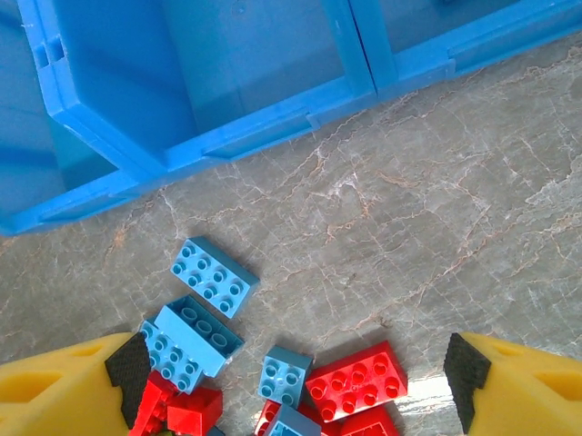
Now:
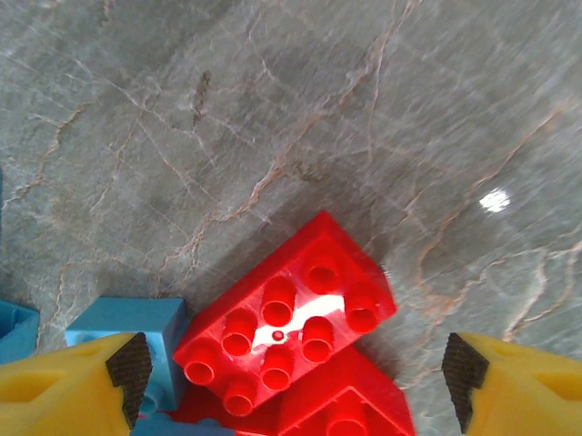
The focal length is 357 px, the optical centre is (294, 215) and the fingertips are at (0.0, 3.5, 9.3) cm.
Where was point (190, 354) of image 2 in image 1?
[314, 384]
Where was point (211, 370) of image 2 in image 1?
[322, 393]
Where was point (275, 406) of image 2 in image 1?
[343, 421]
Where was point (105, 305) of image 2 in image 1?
[277, 350]
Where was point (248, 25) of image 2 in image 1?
[376, 263]
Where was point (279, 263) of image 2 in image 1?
[362, 357]
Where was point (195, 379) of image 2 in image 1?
[314, 395]
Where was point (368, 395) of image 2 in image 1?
[386, 431]
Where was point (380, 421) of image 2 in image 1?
out of view
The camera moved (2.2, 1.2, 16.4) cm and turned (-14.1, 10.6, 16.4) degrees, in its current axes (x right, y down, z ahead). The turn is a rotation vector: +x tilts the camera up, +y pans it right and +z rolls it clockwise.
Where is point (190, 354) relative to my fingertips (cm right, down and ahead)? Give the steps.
Match in image 1: (314, 384)
Lens distortion: small
Without the rotation = (314, 384) rotated by (14.1, -10.6, -16.4) degrees = (281, 284)
Disparity in x = 281 - 190 = 91 px
Pixels from centre = 281 - 294 = -13 px
Depth = (focal length * move right - pixels from centre * move ahead) / disparity = (357 * 2.2 - (-13) * 16.4) / 91 = (785.4 - (-213.2)) / 91 = 998.6 / 91 = 11.0 cm
Right of the camera = (x - centre x) * depth / focal length = (190 - 294) * 11.0 / 357 = -3.2 cm
Down from the camera = (y - centre y) * depth / focal length = (354 - 215) * 11.0 / 357 = 4.3 cm
From the fingertips = (right, down, depth) - fingertips = (-3.2, 4.3, 11.0) - (0.0, 3.5, 9.3) = (-3.2, 0.8, 1.7) cm
Between the fingers? maybe
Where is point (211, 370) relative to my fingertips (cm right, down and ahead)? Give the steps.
Match in image 1: (322, 393)
Lens distortion: small
Without the rotation = (322, 393) rotated by (14.1, -10.6, -16.4) degrees = (290, 289)
Disparity in y = 289 - 370 = -81 px
Pixels from centre = 289 - 215 = 74 px
Depth = (focal length * move down - pixels from centre * move ahead) / disparity = (357 * 1.2 - 74 * 16.4) / (-81) = (428.4 - 1213.6) / (-81) = -785.2 / (-81) = 9.7 cm
Right of the camera = (x - centre x) * depth / focal length = (211 - 294) * 9.7 / 357 = -2.3 cm
Down from the camera = (y - centre y) * depth / focal length = (370 - 215) * 9.7 / 357 = 4.2 cm
From the fingertips = (right, down, depth) - fingertips = (-2.3, 4.2, 9.7) - (0.0, 3.5, 9.3) = (-2.3, 0.7, 0.4) cm
Between the fingers? maybe
